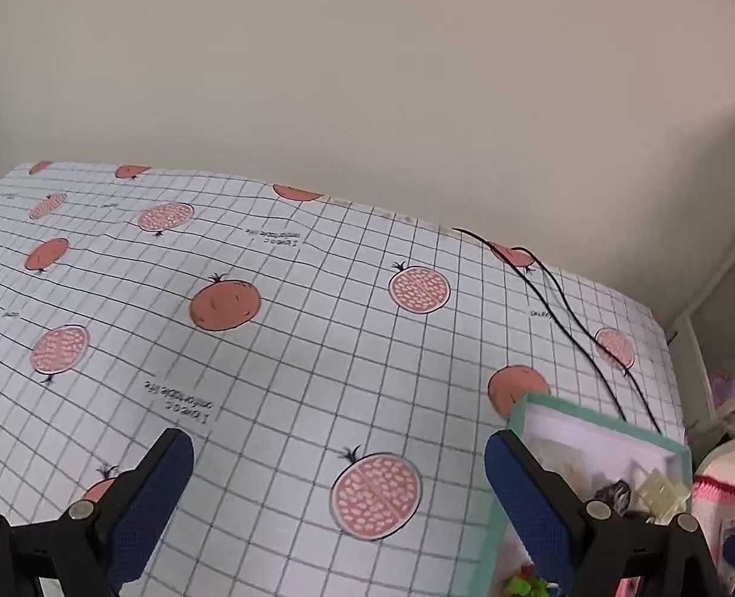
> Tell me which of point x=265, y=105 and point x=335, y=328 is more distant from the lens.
Point x=265, y=105
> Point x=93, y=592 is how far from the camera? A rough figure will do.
About 33 millimeters
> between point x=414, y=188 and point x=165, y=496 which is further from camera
Point x=414, y=188
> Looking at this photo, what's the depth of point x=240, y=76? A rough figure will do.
About 417 millimeters
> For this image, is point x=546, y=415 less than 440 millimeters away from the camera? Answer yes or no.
Yes
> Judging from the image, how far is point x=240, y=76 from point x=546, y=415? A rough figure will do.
About 537 millimeters
